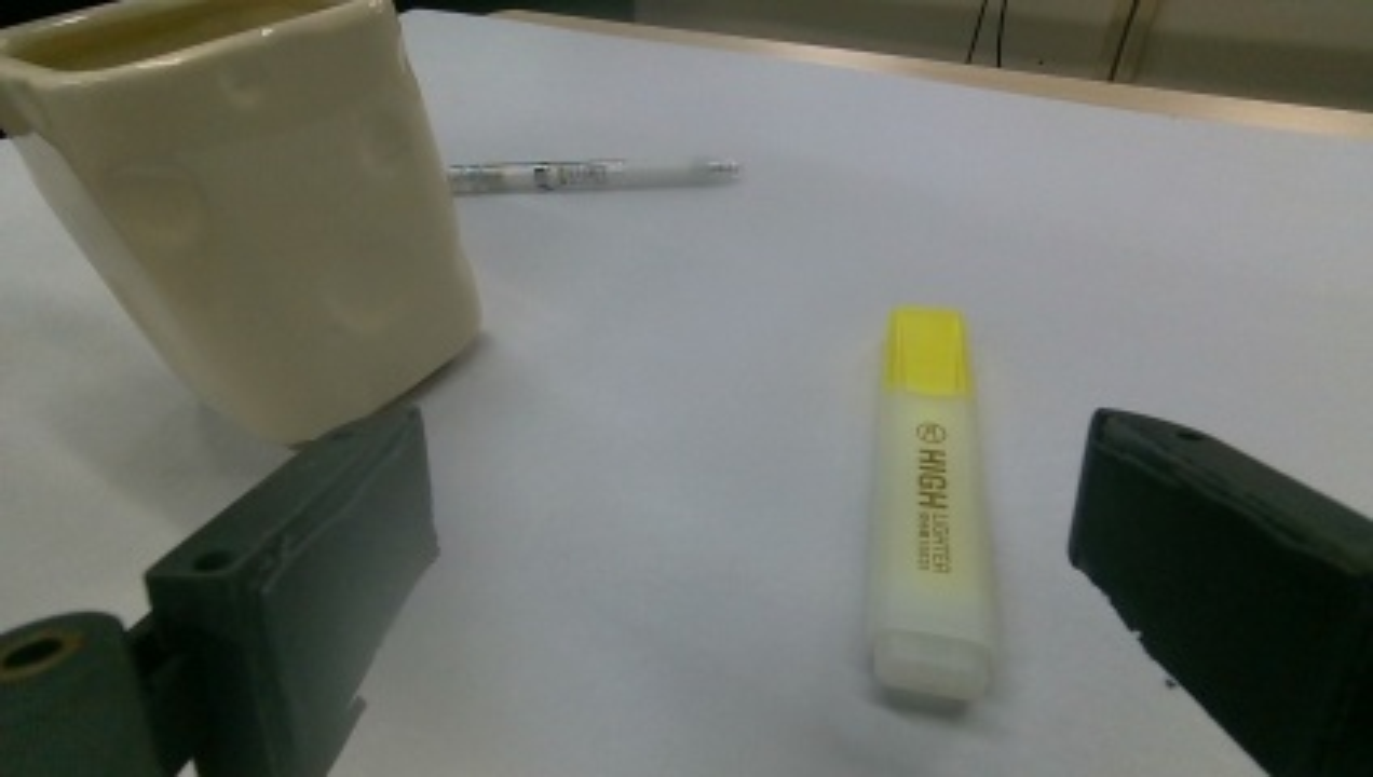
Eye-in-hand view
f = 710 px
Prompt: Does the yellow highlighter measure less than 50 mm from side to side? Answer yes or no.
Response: yes

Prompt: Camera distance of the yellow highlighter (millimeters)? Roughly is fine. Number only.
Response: 161

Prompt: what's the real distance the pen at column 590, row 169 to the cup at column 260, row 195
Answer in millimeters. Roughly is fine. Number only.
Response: 178

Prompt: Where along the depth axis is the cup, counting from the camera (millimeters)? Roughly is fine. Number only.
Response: 159

